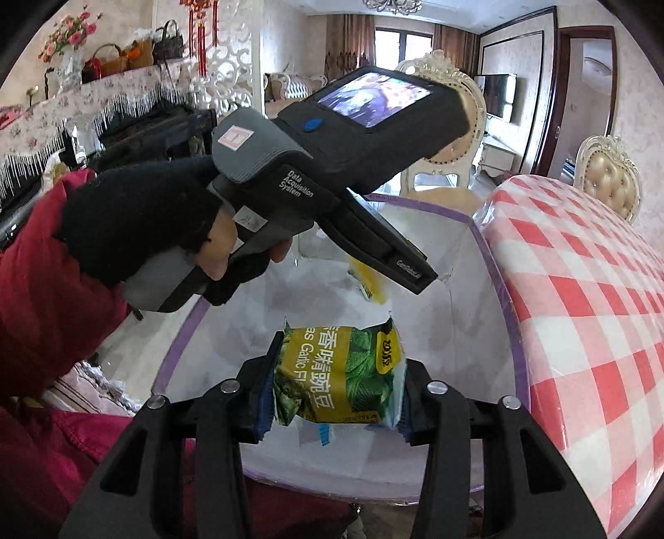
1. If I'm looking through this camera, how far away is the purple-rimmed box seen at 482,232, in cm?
Around 29.1 centimeters.
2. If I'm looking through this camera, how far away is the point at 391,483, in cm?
Around 16.7 centimeters.
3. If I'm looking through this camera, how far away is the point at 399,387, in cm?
Around 7.7 centimeters.
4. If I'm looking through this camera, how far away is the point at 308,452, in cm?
Around 19.6 centimeters.
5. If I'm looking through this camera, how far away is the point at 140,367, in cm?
Around 96.5 centimeters.
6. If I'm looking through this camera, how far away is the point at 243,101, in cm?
Around 141.6 centimeters.
